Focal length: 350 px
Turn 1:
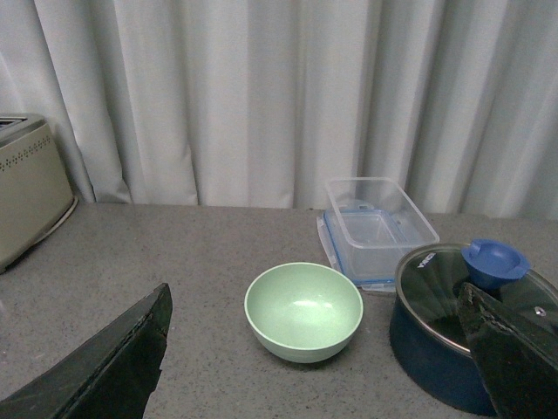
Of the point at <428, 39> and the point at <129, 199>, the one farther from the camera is the point at <129, 199>.
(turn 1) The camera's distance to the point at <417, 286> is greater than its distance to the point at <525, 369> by 31 cm.
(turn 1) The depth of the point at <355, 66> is 56 cm.
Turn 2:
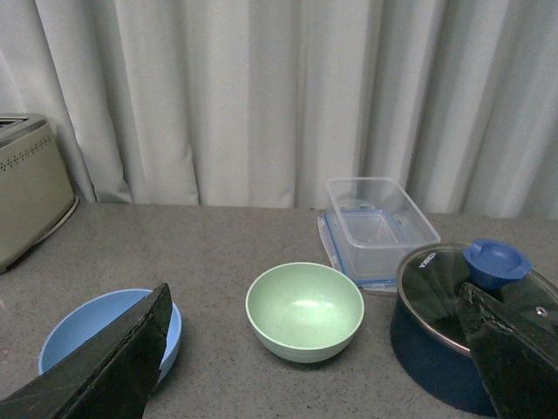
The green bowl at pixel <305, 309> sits 45 cm from the camera.
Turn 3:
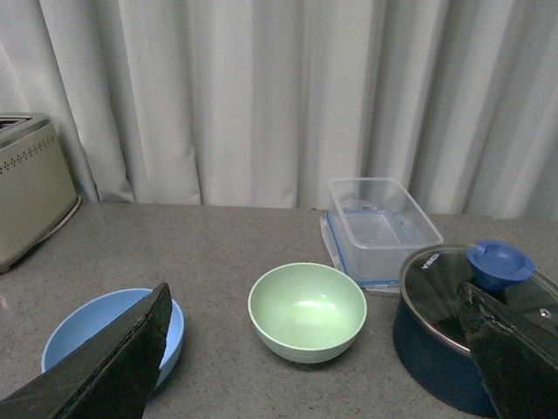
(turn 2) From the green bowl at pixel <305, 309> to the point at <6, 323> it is 39 cm.
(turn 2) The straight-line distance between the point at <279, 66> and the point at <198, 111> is 16 cm.
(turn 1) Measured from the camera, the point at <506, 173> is 65 cm away.
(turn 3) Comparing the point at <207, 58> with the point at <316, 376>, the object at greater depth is the point at <207, 58>.
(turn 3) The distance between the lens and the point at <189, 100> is 60 cm.
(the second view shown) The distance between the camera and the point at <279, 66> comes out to 56 cm.
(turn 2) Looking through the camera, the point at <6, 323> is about 45 cm away.
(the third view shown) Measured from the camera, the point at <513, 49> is 55 cm away.
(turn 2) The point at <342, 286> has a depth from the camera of 44 cm.
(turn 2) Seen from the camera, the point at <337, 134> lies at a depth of 62 cm.
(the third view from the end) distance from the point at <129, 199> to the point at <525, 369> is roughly 74 cm
